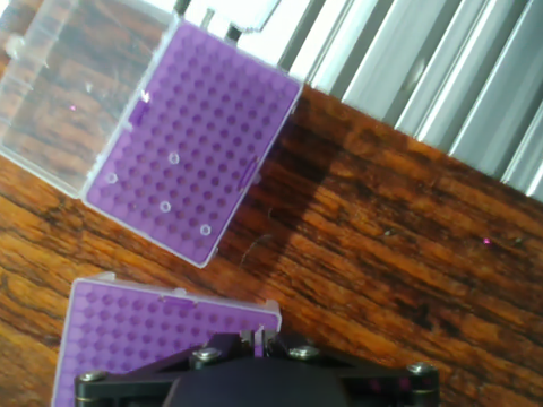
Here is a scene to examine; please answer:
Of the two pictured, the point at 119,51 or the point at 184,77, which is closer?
the point at 184,77

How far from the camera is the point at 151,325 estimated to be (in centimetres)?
30.0

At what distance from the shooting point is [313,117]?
34.0 cm

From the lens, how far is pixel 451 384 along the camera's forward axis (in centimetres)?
33.7

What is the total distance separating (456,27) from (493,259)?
0.511 feet

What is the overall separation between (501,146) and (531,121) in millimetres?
26

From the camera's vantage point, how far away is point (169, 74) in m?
0.296

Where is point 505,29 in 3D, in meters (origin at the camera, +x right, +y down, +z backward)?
(0.156, -0.116, -0.343)

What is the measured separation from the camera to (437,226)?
33.8 centimetres

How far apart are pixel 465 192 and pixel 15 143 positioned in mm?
300

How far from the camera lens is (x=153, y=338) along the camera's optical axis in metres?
0.300

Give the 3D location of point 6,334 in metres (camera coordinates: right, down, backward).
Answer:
(-0.177, 0.087, -0.341)

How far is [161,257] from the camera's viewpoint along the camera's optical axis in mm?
341

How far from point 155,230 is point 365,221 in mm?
137

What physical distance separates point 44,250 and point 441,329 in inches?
10.54

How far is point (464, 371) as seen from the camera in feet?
1.107

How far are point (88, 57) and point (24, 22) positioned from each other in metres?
0.051

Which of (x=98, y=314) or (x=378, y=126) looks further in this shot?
(x=378, y=126)

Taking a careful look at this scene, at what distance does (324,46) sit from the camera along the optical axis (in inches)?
13.53

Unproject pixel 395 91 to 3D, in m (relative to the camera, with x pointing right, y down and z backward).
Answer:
(0.083, -0.075, -0.343)

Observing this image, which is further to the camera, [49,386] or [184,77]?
[49,386]
